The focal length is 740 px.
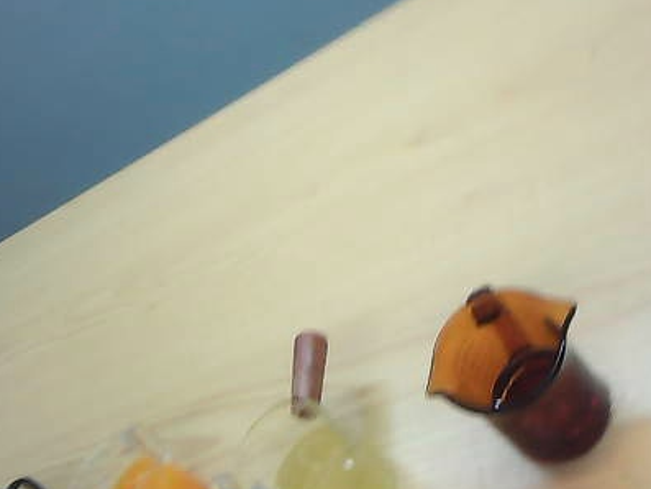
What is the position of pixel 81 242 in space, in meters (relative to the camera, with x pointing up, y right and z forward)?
(0.003, -0.252, 0.765)

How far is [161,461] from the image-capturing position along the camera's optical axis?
0.434 meters

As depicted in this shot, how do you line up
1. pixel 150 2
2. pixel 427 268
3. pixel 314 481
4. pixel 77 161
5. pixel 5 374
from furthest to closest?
pixel 77 161
pixel 150 2
pixel 5 374
pixel 427 268
pixel 314 481

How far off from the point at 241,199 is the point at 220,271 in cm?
7.5

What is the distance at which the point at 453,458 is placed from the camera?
366 mm

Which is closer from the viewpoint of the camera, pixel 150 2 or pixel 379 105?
pixel 379 105

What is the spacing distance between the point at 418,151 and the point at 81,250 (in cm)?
39.6

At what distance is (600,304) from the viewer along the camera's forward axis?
36.7 centimetres

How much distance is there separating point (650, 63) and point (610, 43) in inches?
1.48

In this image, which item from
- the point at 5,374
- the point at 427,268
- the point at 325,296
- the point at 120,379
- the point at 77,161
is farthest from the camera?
the point at 77,161

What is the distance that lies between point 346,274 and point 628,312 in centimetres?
18.6

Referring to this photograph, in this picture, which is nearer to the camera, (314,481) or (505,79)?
(314,481)

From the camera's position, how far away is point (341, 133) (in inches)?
23.32

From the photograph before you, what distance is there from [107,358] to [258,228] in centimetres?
16.3

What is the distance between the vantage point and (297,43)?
72.96 inches

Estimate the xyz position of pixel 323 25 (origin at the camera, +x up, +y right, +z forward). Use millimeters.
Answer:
(538, -4, 1813)

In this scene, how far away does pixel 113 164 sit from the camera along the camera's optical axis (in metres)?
2.229

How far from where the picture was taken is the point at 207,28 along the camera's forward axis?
6.005 feet

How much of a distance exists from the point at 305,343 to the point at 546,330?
0.444ft

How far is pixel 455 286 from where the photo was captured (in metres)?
0.428

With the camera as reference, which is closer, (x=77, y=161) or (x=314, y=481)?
(x=314, y=481)

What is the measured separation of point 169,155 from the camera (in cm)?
76.0

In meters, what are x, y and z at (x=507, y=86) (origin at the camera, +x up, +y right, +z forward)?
(0.107, 0.123, 0.504)
